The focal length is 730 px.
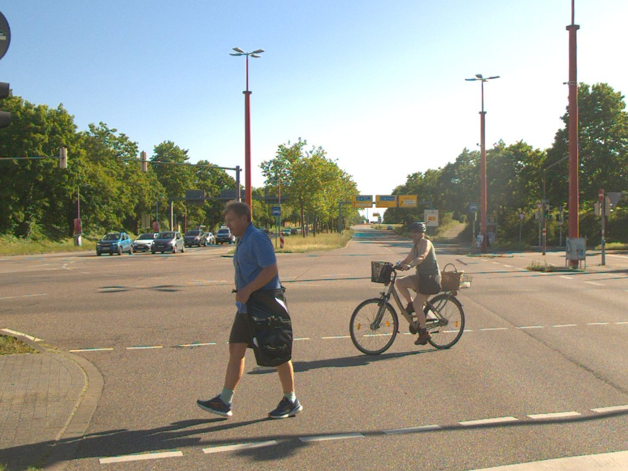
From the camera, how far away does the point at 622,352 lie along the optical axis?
9.51m

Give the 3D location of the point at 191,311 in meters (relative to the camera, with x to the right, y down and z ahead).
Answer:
(-2.34, 1.40, 14.20)

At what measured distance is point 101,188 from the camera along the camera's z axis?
7813 cm

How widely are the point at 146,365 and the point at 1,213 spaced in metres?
60.5

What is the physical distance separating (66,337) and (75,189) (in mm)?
67292

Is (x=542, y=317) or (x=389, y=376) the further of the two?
(x=542, y=317)

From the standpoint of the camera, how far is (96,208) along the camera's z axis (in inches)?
2998

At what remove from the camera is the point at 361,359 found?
9111 millimetres

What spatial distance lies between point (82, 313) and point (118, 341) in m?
3.69

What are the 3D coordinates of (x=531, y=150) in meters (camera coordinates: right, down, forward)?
(22.10, -8.21, 72.90)

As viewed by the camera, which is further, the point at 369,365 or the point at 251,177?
the point at 251,177

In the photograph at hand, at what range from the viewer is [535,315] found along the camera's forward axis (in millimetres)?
13681

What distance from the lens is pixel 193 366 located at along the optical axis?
28.6 ft

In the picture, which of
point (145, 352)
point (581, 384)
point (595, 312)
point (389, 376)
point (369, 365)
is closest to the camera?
point (581, 384)

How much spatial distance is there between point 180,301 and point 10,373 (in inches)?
309

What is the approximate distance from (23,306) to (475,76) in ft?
144

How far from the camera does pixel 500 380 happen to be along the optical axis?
7694 mm

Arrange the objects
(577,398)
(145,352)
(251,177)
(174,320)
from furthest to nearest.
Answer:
(251,177)
(174,320)
(145,352)
(577,398)

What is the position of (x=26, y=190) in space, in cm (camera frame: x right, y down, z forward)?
(-2542, -384, 6650)

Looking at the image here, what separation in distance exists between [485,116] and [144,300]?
4251cm

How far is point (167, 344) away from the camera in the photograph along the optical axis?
10541 mm

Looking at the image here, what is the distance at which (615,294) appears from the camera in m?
17.9

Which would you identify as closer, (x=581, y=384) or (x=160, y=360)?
(x=581, y=384)
